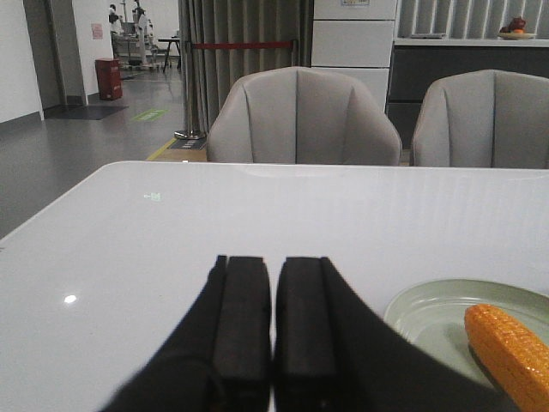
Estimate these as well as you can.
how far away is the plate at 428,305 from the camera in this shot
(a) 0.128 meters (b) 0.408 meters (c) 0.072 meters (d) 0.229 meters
b
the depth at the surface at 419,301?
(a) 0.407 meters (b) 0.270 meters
a
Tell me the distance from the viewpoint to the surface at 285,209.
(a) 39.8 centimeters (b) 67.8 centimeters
b
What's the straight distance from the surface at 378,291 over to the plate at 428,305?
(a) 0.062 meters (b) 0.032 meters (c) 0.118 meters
a
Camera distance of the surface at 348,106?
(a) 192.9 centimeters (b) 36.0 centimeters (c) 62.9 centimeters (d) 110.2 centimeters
d
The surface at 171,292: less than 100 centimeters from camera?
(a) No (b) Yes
b
